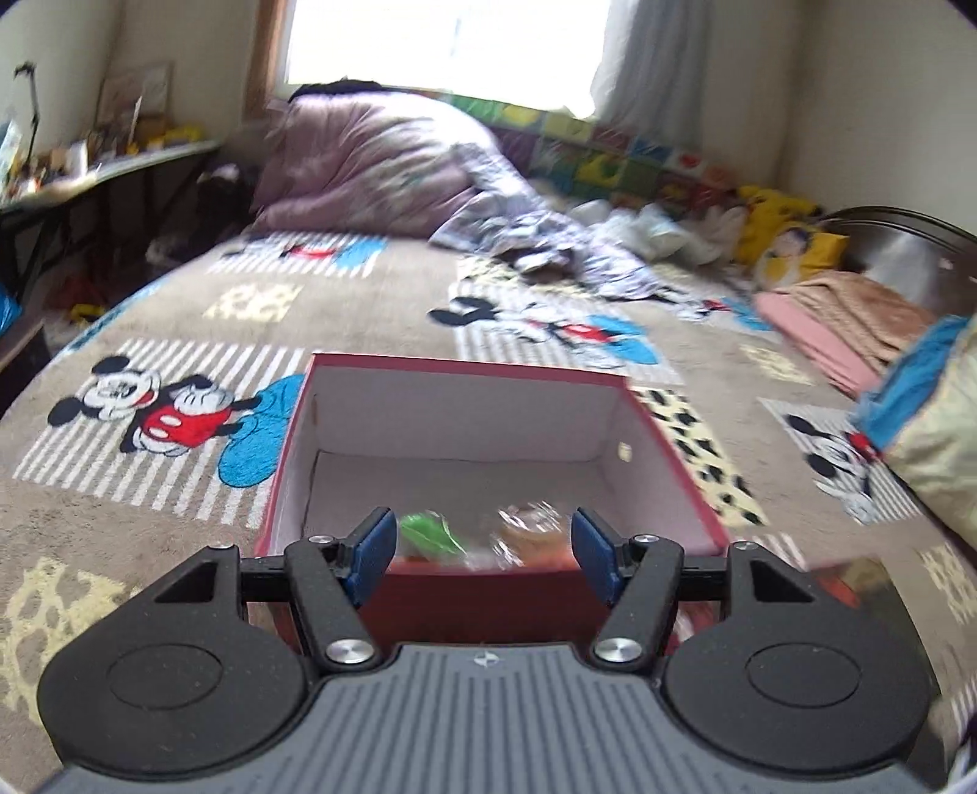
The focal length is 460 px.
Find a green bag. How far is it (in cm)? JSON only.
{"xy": [428, 535], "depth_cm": 31.8}
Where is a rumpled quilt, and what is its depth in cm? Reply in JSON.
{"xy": [379, 165], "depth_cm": 102.7}
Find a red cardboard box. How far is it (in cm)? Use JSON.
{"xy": [464, 367], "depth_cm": 38.2}
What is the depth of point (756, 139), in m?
1.485
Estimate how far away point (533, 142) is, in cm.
147.7
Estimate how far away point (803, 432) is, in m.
0.609
